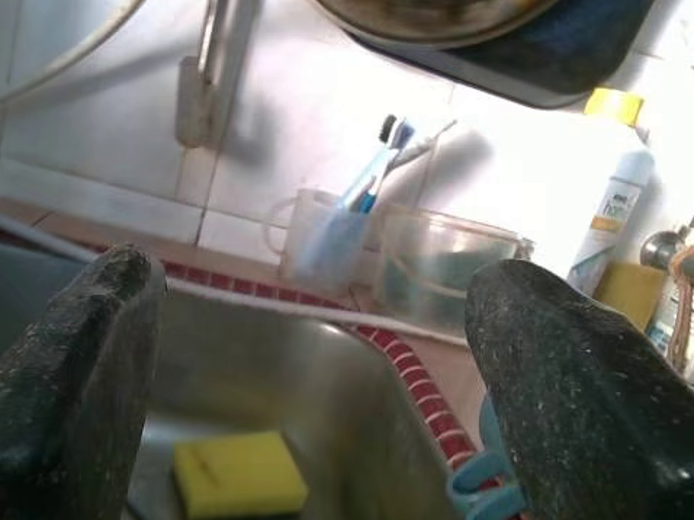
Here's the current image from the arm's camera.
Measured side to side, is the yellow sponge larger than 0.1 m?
No.
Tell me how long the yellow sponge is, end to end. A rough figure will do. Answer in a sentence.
Judging from the image, the yellow sponge is about 0.09 m long.
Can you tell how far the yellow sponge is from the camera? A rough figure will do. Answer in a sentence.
From where the picture was taken, the yellow sponge is about 0.45 m away.
